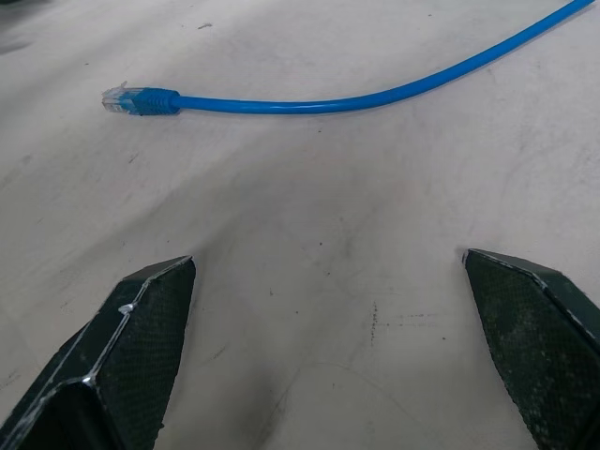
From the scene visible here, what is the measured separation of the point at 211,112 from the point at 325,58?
57 mm

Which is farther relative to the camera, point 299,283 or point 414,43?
point 414,43

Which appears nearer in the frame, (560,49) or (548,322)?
(548,322)

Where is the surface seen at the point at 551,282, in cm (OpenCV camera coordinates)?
(5.0, 1.1, 7.1)

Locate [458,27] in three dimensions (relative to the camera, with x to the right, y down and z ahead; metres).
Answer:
(0.074, -0.089, 0.165)

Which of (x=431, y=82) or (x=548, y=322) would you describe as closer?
(x=548, y=322)

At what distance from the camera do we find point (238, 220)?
0.120 meters

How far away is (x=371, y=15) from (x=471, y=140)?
0.321ft

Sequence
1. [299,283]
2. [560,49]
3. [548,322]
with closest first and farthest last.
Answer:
[548,322] < [299,283] < [560,49]

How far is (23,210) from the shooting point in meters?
0.137

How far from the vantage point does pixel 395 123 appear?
5.30 inches

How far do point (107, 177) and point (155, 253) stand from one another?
0.152 feet

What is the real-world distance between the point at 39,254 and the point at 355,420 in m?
0.112

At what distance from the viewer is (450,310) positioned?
3.78 inches

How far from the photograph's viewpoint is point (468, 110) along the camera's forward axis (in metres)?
0.134

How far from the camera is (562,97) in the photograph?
0.132 meters

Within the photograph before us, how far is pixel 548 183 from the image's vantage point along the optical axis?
4.46 inches

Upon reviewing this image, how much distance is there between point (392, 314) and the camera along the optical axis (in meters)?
0.097

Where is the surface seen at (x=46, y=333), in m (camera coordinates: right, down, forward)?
(-0.071, 0.031, 0.105)

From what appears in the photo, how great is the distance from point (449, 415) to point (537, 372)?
23 millimetres

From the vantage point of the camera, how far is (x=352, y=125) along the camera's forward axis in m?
0.137

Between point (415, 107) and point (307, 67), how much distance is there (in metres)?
0.054

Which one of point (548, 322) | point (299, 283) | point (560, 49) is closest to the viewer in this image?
point (548, 322)
